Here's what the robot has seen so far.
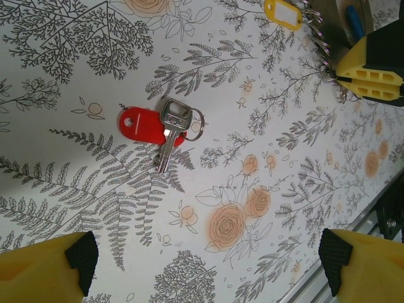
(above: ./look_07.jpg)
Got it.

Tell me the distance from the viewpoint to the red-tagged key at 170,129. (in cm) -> 17.5 cm
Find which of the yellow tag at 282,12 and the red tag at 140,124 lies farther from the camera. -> The yellow tag
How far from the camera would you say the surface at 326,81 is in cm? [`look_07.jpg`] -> 28.0 cm
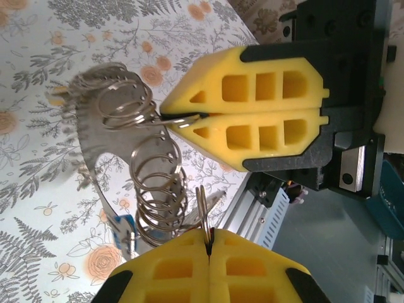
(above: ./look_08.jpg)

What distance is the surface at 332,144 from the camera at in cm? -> 10.5 cm
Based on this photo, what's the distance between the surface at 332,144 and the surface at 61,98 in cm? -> 33.7 cm
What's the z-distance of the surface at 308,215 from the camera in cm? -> 56.9 cm
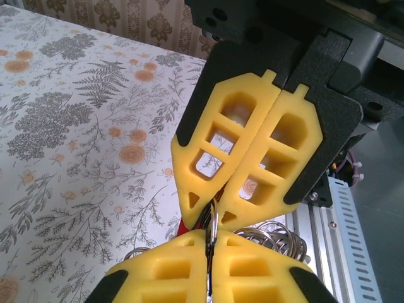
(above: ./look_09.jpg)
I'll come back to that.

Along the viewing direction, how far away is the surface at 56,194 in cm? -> 32.6 cm
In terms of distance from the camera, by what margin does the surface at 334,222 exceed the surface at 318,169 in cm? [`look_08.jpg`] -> 48.9 cm
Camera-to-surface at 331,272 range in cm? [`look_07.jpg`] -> 8.8 cm
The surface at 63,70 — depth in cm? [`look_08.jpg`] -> 33.6 cm
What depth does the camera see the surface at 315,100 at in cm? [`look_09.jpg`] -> 7.9 cm
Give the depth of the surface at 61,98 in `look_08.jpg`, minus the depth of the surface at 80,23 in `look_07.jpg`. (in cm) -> 17.9 cm
